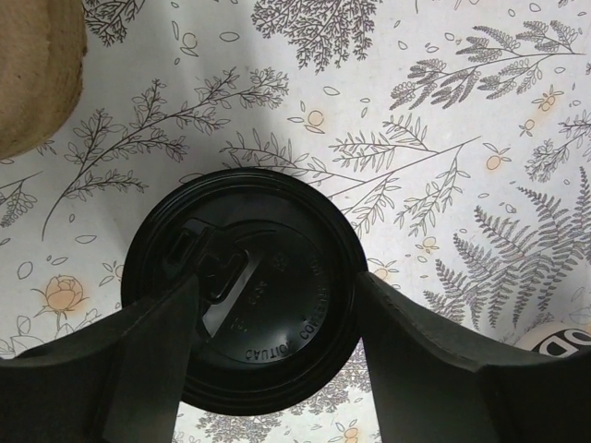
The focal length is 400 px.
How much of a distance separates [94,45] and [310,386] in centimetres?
16.0

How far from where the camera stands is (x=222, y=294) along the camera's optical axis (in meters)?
0.148

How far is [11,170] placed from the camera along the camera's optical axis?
0.530 feet

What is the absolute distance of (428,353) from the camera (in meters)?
0.074

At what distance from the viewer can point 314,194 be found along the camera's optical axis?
5.91 inches

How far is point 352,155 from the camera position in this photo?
200 mm

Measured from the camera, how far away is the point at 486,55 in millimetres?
201

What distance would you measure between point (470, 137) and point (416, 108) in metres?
0.038

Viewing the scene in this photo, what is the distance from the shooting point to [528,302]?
0.883 feet

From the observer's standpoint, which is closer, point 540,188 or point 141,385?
point 141,385

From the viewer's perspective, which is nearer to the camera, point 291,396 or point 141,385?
point 141,385

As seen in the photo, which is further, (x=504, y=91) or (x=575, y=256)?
(x=575, y=256)

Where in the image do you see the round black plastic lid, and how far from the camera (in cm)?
[283, 263], 15.0 cm

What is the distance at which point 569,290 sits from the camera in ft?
0.903

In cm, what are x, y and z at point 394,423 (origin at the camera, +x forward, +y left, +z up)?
(9.4, -2.4, -4.8)

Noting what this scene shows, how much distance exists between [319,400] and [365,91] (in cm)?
18.6

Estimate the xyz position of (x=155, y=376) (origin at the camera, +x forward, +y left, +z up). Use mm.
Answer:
(92, 33, -37)

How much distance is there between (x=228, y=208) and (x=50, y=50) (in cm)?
7.6
